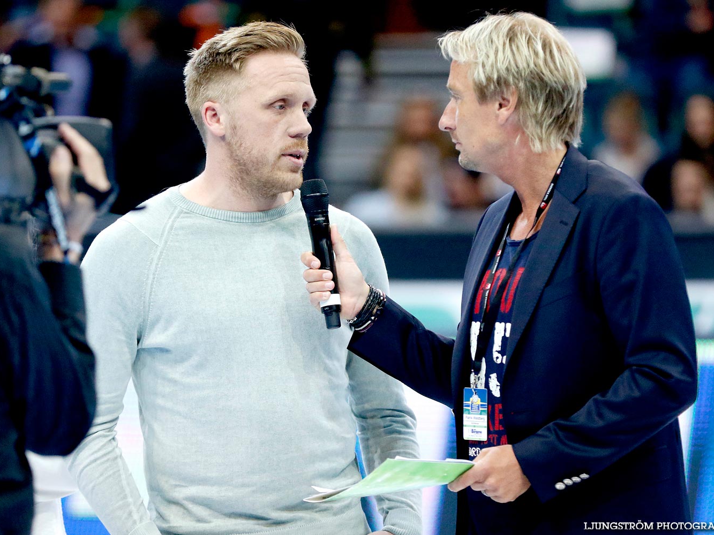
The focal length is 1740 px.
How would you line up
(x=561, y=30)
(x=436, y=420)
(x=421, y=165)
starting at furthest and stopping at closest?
(x=561, y=30)
(x=421, y=165)
(x=436, y=420)

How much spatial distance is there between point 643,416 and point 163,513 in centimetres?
113

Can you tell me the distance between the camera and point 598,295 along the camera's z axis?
3721 millimetres

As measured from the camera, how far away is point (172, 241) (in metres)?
4.04

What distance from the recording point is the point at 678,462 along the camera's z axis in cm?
383

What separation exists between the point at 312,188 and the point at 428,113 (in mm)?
8676

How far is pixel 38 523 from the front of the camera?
4.50m

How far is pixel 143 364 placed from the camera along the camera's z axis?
13.2 feet

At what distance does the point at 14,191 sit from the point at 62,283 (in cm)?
19

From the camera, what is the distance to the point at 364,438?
4.57 metres

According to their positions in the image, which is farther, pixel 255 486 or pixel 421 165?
pixel 421 165

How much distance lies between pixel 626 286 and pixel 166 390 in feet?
3.54

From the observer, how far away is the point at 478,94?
411 cm

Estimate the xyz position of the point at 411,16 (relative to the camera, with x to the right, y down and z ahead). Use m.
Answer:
(0.49, -2.24, 15.49)

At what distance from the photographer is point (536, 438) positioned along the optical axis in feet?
11.9

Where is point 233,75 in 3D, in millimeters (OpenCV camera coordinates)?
(-295, -459, 4161)

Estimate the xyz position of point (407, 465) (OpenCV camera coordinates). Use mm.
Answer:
(95, 369, 3242)

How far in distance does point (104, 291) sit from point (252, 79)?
64cm

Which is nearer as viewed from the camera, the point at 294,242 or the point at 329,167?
the point at 294,242

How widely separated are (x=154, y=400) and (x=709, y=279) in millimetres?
3930

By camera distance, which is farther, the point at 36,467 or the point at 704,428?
the point at 704,428

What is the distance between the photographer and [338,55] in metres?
14.4

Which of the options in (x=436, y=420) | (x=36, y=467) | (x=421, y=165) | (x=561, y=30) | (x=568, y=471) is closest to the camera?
(x=568, y=471)
